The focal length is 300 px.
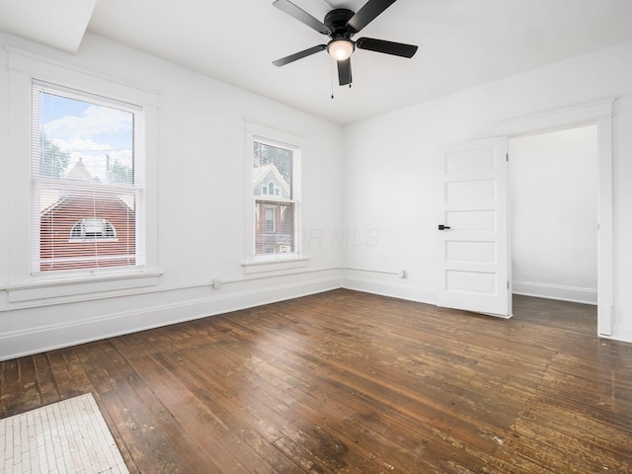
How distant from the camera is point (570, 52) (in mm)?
3186

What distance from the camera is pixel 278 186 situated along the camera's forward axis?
4.65 meters

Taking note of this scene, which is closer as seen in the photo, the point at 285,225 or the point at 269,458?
the point at 269,458

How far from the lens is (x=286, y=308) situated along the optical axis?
4125mm

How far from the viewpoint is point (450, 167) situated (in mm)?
4059

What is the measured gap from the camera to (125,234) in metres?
3.16

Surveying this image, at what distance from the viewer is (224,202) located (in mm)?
3873

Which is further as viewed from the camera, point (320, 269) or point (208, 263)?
point (320, 269)

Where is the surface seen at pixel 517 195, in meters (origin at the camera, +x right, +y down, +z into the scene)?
(3.42, -0.71, 5.06)

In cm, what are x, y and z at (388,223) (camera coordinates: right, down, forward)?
(120, -22, 493)

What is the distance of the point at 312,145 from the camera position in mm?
5051

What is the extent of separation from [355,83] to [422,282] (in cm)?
297

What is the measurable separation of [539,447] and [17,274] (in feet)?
12.7

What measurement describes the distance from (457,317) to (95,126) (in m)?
4.52

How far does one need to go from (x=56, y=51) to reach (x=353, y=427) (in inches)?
153

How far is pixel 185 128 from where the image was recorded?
3521mm

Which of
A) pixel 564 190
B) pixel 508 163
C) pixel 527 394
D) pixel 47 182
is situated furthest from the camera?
pixel 564 190

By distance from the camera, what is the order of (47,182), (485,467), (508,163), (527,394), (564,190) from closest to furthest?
(485,467) < (527,394) < (47,182) < (508,163) < (564,190)

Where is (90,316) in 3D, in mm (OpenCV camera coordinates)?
(-2181, 768, 2889)

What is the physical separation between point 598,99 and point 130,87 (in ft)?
16.1

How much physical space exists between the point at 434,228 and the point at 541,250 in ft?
6.56

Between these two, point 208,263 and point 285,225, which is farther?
point 285,225

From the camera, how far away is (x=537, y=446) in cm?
148
